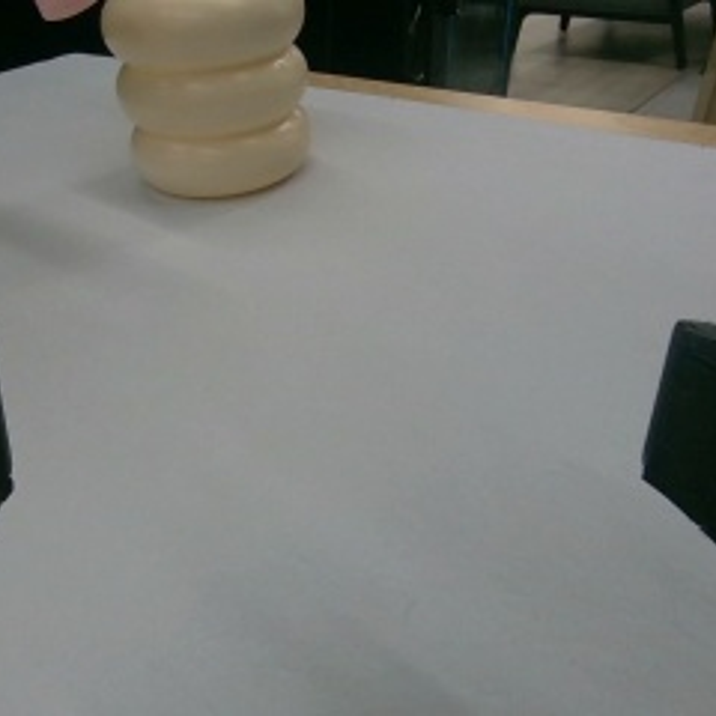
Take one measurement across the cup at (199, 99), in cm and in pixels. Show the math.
Real size ≈ 9.2 cm
Endpoints: (120, 99), (299, 99)
Apparent size = 299 - 120 = 179 px
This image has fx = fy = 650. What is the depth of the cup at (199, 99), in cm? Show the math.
Distance = focal length · real size / apparent size = 650 · 9.2 / 179 = 33.4 cm
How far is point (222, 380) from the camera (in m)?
0.224
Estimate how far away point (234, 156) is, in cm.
33.2
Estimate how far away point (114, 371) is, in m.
0.233
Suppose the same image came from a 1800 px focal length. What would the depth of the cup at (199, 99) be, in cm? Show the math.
Distance = focal length · real size / apparent size = 1800 · 9.2 / 179 = 92.5 cm
